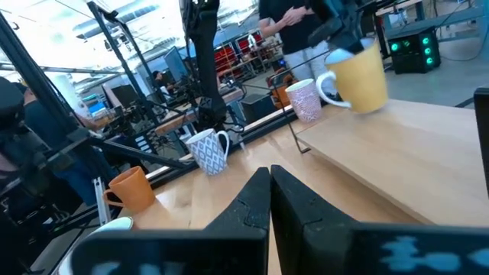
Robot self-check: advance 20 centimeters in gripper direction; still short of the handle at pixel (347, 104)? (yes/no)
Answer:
Yes
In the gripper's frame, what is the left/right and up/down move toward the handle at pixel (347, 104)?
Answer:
You'd move 18.7 centimeters right and 5.3 centimeters down.
